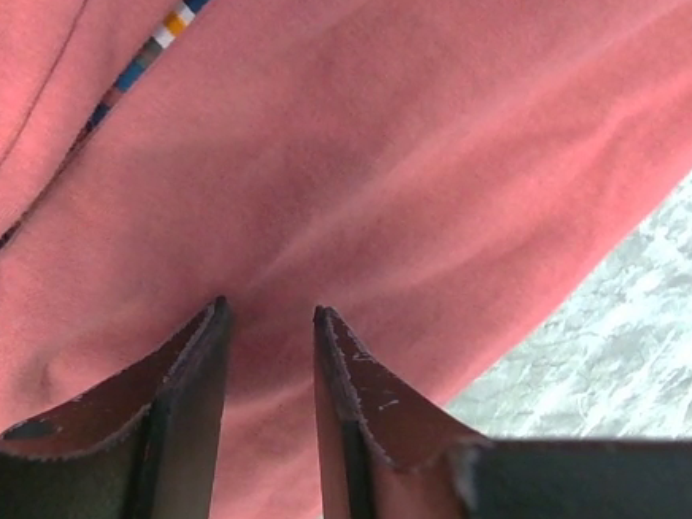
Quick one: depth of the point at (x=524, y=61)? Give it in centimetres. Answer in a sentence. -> The depth at the point at (x=524, y=61) is 14.0 centimetres.
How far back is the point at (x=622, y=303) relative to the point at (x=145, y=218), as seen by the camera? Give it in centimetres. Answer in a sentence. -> With the point at (x=145, y=218) set to zero depth, the point at (x=622, y=303) sits at 7.1 centimetres.
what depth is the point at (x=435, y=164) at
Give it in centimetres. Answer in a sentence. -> Measured from the camera, the point at (x=435, y=164) is 14.8 centimetres away.
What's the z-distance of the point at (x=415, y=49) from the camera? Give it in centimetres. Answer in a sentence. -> The point at (x=415, y=49) appears at a camera distance of 13.3 centimetres.
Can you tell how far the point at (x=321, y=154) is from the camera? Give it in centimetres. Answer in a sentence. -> Along the camera's viewing axis, the point at (x=321, y=154) is 13.7 centimetres out.
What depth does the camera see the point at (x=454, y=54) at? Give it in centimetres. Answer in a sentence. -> The point at (x=454, y=54) is at a depth of 13.5 centimetres.
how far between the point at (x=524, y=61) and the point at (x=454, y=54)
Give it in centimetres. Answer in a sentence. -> The vector from the point at (x=524, y=61) to the point at (x=454, y=54) has a length of 1.7 centimetres.
